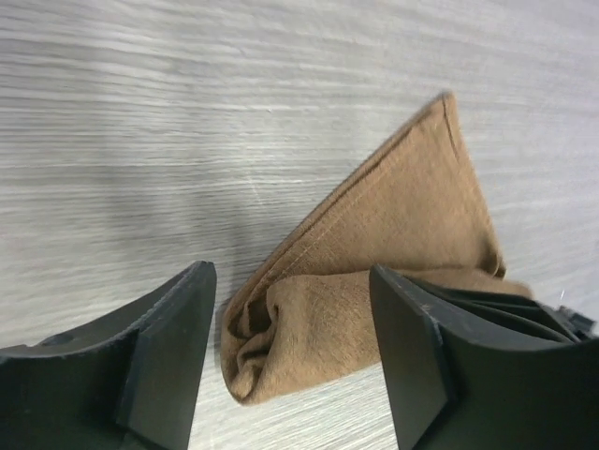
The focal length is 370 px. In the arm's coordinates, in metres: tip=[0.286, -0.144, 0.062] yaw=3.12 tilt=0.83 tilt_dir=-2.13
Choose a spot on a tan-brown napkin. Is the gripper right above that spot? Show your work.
Tan-brown napkin: at (408, 213)
Where the gripper would land: (246, 246)
Error right in the image ≈ 0.116 m
Error up in the image ≈ 0.009 m
Image right, in the arm's axes = (cos(yaw), sin(yaw)) = (cos(3.12), sin(3.12)) = (-1.000, 0.022)
Image up, in the arm's axes = (-sin(yaw), cos(yaw)) = (-0.022, -1.000)
Move = error right * image right + error up * image up = 0.116 * (-1.000, 0.022) + 0.009 * (-0.022, -1.000) = (-0.116, -0.006) m
New position = tip + move = (0.286, -0.144) + (-0.116, -0.006) = (0.170, -0.150) m
Length of the move = sqrt((-0.116)^2 + (-0.006)^2) = 0.116 m
Lined up (within 0.02 m)? 0.116 >= 0.02, so no
